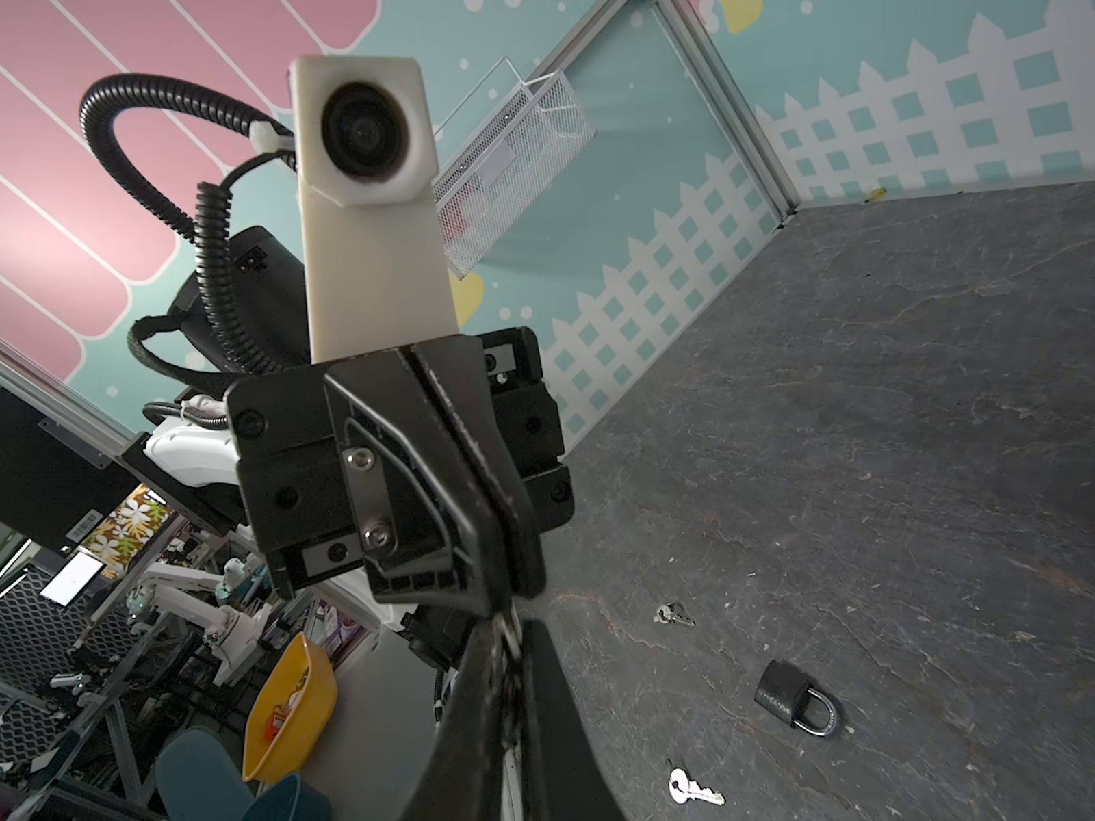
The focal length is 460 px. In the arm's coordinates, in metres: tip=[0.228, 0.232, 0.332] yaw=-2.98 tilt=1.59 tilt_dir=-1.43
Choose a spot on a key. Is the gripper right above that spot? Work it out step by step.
Key: at (686, 791)
Where the gripper would land: (508, 655)
Error right in the image: about -0.108 m, ignoring height (the point only appears right of the landing spot because of the viewpoint)
Error up in the image: about 0.128 m, ignoring height (the point only appears below the landing spot because of the viewpoint)
Image right, in the arm's axes = (cos(yaw), sin(yaw)) = (cos(-2.98), sin(-2.98)) = (-0.987, -0.161)
Image up, in the arm's axes = (-sin(yaw), cos(yaw)) = (0.161, -0.987)
Move = error right * image right + error up * image up = -0.108 * (-0.987, -0.161) + 0.128 * (0.161, -0.987) = (0.127, -0.109) m
Goal = tip + move = (0.228, 0.232) + (0.127, -0.109) = (0.355, 0.123) m
Length of the move = sqrt(0.127^2 + (-0.109)^2) = 0.167 m
Lined up (within 0.02 m)? 0.167 >= 0.02, so no
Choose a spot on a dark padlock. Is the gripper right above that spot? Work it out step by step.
Dark padlock: at (786, 688)
Where the gripper would land: (508, 655)
Error right in the image: about -0.006 m, ignoring height (the point only appears right of the landing spot because of the viewpoint)
Error up in the image: about 0.149 m, ignoring height (the point only appears below the landing spot because of the viewpoint)
Image right, in the arm's axes = (cos(yaw), sin(yaw)) = (cos(-2.98), sin(-2.98)) = (-0.987, -0.161)
Image up, in the arm's axes = (-sin(yaw), cos(yaw)) = (0.161, -0.987)
Move = error right * image right + error up * image up = -0.006 * (-0.987, -0.161) + 0.149 * (0.161, -0.987) = (0.030, -0.146) m
Goal = tip + move = (0.228, 0.232) + (0.030, -0.146) = (0.258, 0.086) m
Length of the move = sqrt(0.030^2 + (-0.146)^2) = 0.149 m
Lined up (within 0.02 m)? 0.149 >= 0.02, so no
